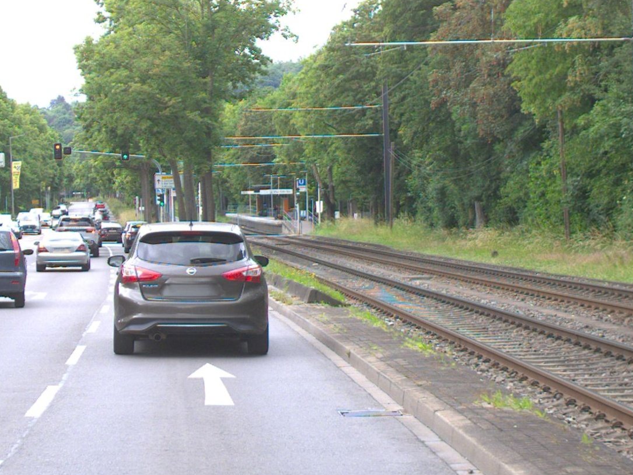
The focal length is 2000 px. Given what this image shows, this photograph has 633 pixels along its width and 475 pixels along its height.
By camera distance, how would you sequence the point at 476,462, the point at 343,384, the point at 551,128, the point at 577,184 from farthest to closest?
1. the point at 551,128
2. the point at 577,184
3. the point at 343,384
4. the point at 476,462

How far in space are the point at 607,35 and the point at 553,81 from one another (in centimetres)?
387

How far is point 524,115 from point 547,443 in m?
60.6

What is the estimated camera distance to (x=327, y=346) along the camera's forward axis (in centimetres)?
2427

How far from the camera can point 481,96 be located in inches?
2991

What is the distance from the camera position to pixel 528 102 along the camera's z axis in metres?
72.8

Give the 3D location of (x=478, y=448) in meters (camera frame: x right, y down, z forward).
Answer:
(1.04, 1.35, 12.92)

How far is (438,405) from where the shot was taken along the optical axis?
15368 millimetres

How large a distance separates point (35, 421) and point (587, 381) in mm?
7365

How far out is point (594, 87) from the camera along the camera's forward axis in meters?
60.8

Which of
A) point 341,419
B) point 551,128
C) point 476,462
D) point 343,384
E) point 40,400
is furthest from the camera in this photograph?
point 551,128

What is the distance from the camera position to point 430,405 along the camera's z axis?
15.7 meters

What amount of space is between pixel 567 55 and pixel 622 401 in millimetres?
44260

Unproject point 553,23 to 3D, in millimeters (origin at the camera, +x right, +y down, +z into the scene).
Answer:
(7063, -6318, 59981)

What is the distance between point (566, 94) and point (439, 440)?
161ft

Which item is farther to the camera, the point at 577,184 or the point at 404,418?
the point at 577,184

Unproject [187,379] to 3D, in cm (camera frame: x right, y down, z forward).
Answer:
(-125, 137, 1933)

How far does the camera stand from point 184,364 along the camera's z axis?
21.2 metres

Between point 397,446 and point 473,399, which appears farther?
point 473,399

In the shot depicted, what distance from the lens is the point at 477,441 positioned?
510 inches

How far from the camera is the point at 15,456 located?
508 inches

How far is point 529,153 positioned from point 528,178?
2.23m

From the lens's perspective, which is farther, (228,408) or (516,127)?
(516,127)
